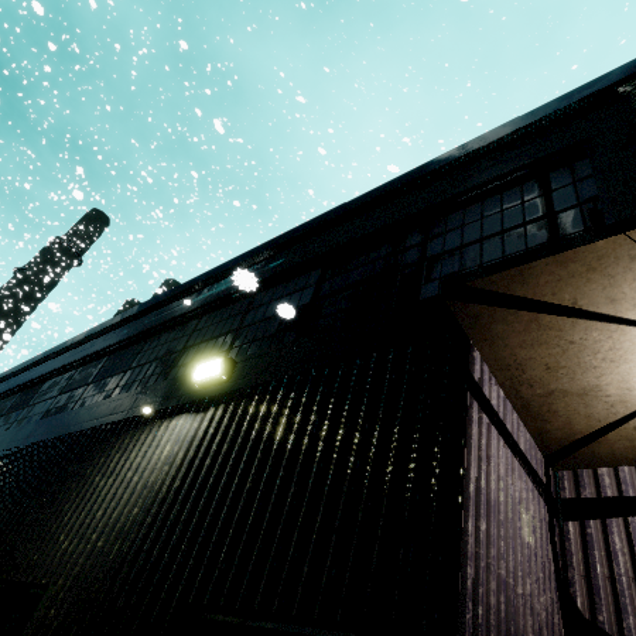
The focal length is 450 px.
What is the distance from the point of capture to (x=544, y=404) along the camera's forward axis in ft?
11.4

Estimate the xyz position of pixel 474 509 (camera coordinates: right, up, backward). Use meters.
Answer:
(0.89, -1.09, -2.47)

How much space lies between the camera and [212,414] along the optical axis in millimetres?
4633

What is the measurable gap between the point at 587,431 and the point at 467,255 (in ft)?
6.00

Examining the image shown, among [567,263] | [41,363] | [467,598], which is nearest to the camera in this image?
[467,598]

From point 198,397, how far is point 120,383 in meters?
2.87

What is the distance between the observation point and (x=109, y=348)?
8.67m

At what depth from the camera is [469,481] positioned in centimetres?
252

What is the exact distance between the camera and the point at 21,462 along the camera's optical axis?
23.3 feet

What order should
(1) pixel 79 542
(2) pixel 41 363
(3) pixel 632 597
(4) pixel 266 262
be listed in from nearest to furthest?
(3) pixel 632 597, (1) pixel 79 542, (4) pixel 266 262, (2) pixel 41 363

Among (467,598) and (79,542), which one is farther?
(79,542)

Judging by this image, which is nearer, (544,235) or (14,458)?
(544,235)

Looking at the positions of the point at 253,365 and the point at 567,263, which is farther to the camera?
the point at 253,365

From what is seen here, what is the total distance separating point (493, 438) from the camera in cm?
304

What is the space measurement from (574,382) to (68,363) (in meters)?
9.43

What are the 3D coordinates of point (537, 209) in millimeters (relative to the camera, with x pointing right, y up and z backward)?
(1951, 954, -3972)

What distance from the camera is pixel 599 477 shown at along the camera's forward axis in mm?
3858

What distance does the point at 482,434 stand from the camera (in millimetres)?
2886

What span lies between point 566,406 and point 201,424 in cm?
339

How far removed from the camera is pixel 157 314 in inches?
320

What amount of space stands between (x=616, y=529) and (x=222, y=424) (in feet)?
11.7

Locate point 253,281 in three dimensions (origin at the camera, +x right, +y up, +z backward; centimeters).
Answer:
(-37, 21, -272)

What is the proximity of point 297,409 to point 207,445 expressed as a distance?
1083 millimetres
